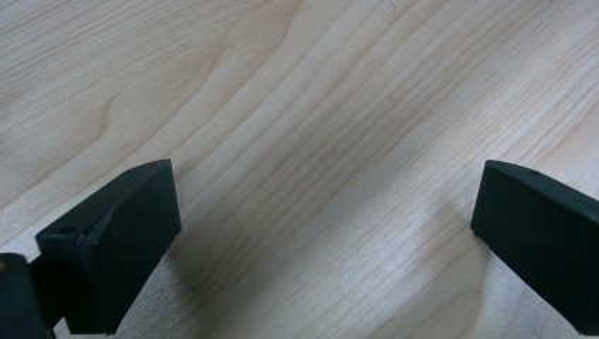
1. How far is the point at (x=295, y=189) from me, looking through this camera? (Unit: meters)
0.092 m.
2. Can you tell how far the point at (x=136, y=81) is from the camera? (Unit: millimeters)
109 mm.
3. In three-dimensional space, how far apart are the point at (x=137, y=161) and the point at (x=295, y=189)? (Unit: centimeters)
5.1 cm.
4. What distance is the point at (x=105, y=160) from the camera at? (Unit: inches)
3.8 in.
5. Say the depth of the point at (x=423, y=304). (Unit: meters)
0.079 m.
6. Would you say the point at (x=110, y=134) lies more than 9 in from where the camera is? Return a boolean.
False
